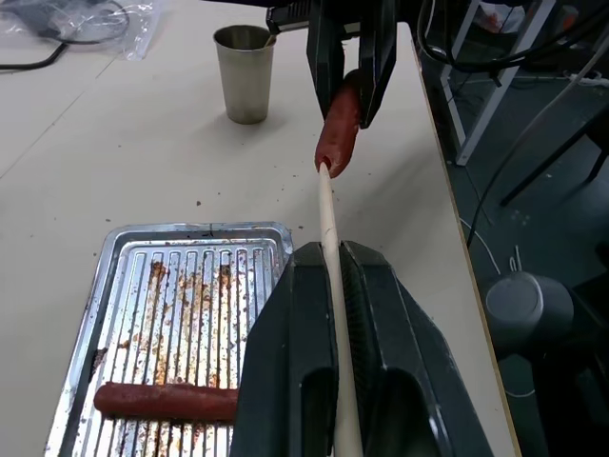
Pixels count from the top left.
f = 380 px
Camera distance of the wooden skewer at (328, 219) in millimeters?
Approx. 109 millimeters
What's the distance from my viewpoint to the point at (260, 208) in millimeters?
Approx. 328 millimeters
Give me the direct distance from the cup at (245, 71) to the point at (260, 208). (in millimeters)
Approx. 149 millimeters
